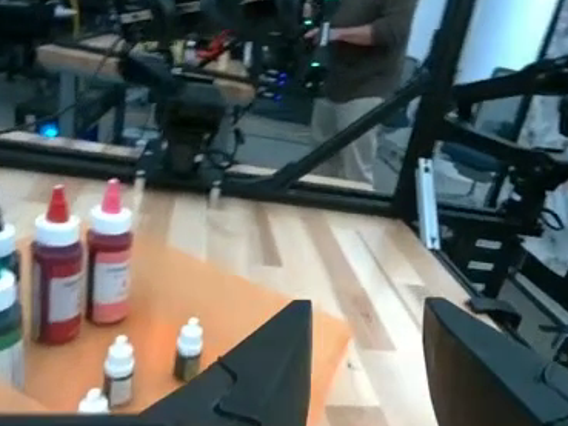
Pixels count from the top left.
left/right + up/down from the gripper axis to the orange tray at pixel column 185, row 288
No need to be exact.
left 13 centimetres, down 13 centimetres
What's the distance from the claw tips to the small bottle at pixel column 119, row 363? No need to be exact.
27 centimetres
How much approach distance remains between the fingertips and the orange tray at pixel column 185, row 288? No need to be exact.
28 centimetres
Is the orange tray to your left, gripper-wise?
yes
